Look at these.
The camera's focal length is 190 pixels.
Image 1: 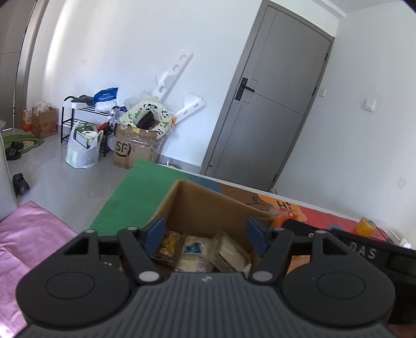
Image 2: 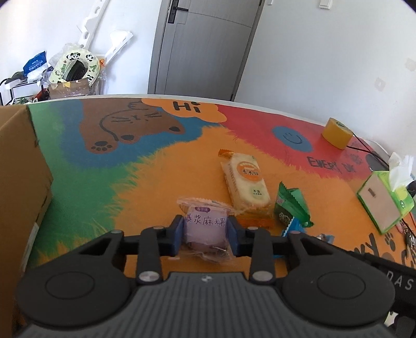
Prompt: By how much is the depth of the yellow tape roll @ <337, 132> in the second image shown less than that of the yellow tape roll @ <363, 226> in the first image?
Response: 11.8 centimeters

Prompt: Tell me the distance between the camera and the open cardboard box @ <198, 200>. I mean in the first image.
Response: About 26.8 centimeters

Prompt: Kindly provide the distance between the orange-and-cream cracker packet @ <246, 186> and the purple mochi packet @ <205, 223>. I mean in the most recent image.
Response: About 6.9 centimeters

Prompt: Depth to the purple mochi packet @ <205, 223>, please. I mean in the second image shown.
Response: About 13.9 centimeters

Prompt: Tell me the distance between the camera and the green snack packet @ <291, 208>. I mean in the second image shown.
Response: About 17.1 centimeters

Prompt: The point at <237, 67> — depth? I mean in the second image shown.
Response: About 163.2 centimeters

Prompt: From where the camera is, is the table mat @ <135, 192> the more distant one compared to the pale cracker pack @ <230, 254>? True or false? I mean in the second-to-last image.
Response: True

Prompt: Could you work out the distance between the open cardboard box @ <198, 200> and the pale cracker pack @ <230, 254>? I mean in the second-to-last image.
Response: About 8.7 centimeters

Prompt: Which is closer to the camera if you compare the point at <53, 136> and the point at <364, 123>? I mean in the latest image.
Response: The point at <53, 136>

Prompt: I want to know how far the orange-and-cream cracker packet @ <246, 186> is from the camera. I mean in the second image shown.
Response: About 18.9 centimeters

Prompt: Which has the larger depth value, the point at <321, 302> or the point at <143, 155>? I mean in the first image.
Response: The point at <143, 155>

